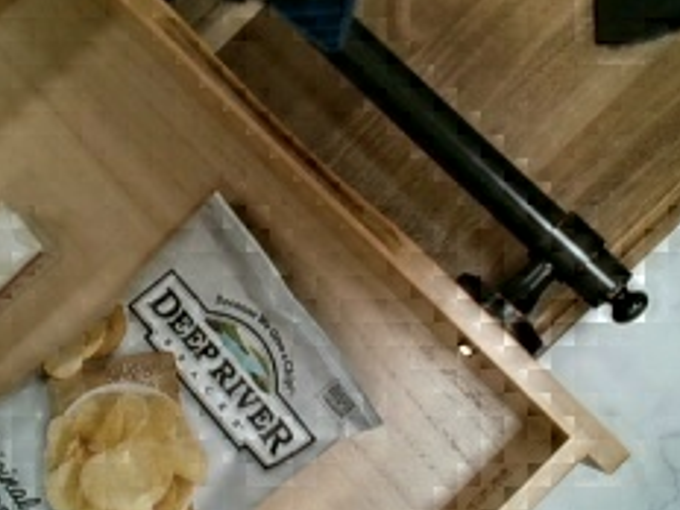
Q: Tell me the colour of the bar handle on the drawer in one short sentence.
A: The bar handle is black.
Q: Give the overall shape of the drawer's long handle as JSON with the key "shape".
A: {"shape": "cylindrical"}
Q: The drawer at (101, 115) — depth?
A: 44.9 cm.
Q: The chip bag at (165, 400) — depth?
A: 39.4 cm.
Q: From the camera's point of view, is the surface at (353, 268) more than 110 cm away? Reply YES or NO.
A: NO.
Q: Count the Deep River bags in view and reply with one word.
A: One
